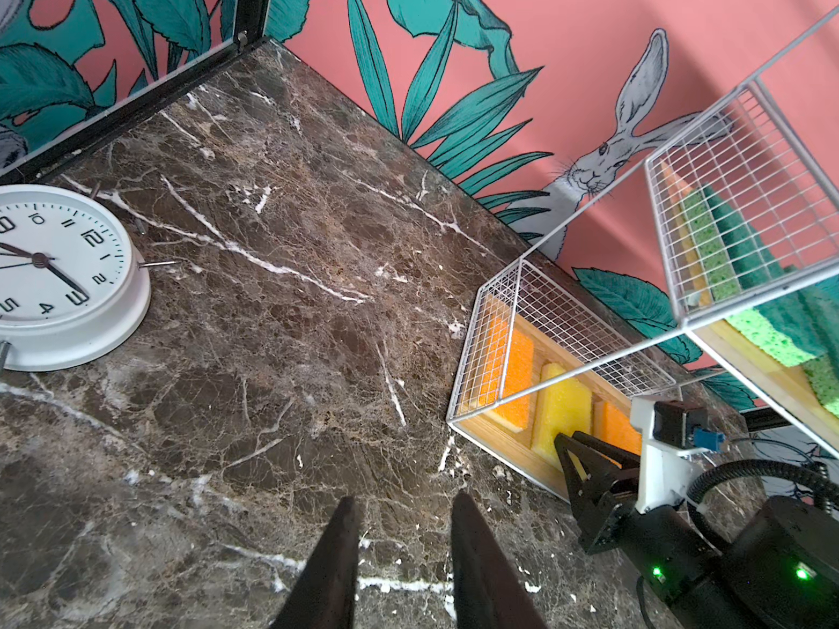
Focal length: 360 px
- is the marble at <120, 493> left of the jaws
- Yes
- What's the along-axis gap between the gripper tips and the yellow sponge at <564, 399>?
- 29.4 cm
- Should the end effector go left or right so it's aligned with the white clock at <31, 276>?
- Left
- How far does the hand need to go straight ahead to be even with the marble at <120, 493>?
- 10.6 cm
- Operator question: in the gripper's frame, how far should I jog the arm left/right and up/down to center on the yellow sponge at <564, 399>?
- 20.9 cm right; 21.3 cm down
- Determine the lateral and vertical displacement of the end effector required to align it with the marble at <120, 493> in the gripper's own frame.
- 18.7 cm left; 12.6 cm down
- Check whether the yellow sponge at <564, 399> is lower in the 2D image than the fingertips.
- No
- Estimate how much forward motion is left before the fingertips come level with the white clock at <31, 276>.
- 15.8 cm
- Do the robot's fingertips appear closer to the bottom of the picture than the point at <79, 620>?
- No
